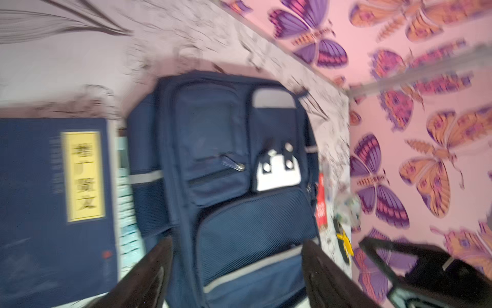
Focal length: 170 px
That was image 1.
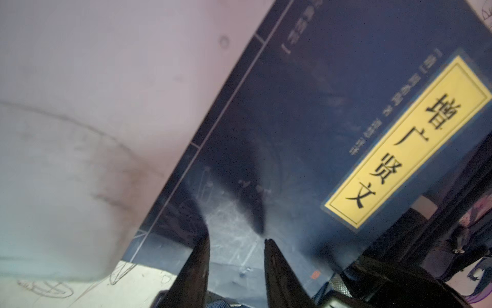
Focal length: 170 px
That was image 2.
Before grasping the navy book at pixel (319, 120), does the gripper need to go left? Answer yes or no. no
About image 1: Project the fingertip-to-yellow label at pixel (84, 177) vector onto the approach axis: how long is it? ~100 mm
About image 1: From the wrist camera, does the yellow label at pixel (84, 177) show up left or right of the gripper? left
